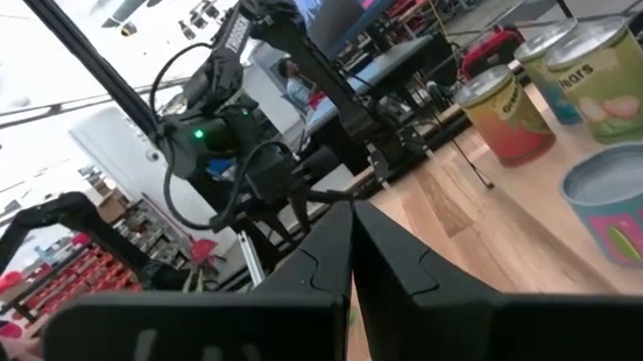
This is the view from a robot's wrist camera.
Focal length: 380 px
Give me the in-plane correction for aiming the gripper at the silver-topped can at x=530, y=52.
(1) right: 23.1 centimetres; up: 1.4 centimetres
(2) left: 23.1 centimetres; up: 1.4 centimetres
1
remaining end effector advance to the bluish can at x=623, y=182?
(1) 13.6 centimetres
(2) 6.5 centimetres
1
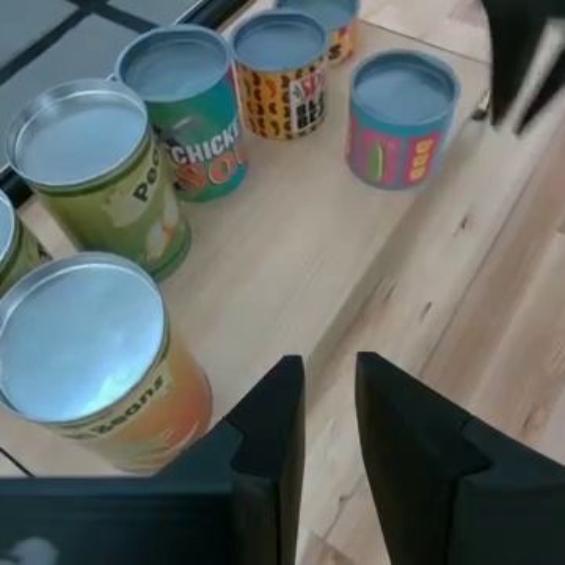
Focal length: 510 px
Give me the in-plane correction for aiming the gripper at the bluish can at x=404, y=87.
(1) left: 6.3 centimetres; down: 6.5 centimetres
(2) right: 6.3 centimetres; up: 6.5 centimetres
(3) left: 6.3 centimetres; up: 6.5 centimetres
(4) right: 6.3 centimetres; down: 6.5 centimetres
2
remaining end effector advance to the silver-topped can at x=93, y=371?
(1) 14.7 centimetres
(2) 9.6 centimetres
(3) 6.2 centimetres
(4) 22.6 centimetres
3
